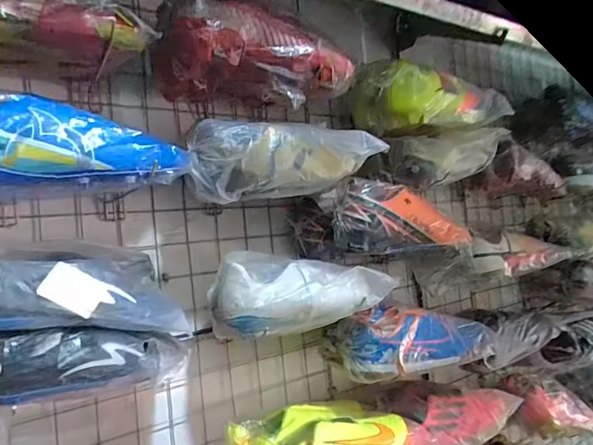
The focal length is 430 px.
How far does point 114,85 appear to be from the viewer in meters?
0.631

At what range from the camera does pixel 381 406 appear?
0.736 metres

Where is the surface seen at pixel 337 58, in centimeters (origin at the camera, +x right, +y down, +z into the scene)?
(5.8, -23.1, 60.6)

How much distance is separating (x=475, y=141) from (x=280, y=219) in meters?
0.380

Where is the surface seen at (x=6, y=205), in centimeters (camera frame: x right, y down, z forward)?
(-36.5, -2.2, 54.3)

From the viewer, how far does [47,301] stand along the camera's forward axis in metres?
0.423

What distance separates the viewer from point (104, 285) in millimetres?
460

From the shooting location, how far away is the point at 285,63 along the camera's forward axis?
1.882 ft

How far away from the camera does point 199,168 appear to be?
55.2 cm

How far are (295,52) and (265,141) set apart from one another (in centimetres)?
12.6

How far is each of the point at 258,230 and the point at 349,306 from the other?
8.90 inches

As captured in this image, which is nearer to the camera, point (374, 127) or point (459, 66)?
point (374, 127)

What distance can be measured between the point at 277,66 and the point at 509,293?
0.853 m

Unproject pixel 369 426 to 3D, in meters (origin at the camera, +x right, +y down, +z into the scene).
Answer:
(0.108, 0.301, 0.636)

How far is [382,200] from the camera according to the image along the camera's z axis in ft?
2.273

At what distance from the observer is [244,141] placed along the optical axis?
549mm

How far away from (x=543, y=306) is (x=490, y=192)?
1.099 ft

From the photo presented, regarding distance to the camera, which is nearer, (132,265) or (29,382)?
(29,382)

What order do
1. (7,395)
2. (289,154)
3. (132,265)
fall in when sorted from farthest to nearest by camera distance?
(289,154) → (132,265) → (7,395)

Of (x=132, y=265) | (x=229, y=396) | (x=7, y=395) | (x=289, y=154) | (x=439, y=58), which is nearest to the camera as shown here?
(x=7, y=395)

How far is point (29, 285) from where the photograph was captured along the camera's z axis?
0.422 metres

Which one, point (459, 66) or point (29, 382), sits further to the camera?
point (459, 66)

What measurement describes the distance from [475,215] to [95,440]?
90.8 centimetres
